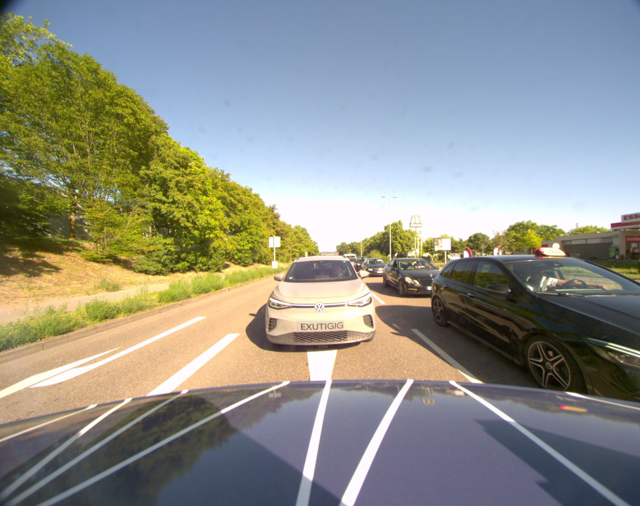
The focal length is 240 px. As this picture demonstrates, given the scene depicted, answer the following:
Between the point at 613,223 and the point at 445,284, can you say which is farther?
the point at 613,223

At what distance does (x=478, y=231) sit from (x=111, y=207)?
7345cm

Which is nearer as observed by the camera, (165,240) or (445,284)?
(445,284)

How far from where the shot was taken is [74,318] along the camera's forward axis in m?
6.47

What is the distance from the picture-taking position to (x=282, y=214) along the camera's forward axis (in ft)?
156

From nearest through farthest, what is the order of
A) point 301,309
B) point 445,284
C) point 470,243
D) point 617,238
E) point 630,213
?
point 301,309 < point 445,284 < point 630,213 < point 617,238 < point 470,243

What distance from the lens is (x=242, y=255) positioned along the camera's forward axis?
2895 cm

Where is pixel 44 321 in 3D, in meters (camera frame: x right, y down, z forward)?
(-6.88, 1.73, 6.26)

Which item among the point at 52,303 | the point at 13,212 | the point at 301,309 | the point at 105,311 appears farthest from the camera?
the point at 13,212

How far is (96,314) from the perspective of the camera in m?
5.96

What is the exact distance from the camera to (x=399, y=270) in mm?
9828

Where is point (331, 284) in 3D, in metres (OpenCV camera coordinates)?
(0.23, 0.61, 4.63)

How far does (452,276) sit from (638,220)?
129 ft

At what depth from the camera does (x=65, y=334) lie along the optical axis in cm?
513

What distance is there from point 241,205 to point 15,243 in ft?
60.7

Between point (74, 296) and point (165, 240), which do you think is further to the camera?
point (165, 240)

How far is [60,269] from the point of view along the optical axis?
11413mm

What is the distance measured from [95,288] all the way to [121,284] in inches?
56.0

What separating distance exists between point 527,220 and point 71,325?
88.1 meters

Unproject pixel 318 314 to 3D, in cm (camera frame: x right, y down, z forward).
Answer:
(-1, 92, 355)

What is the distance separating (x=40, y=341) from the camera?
483 cm

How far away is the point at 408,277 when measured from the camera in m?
8.90

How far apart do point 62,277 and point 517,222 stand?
8371 cm
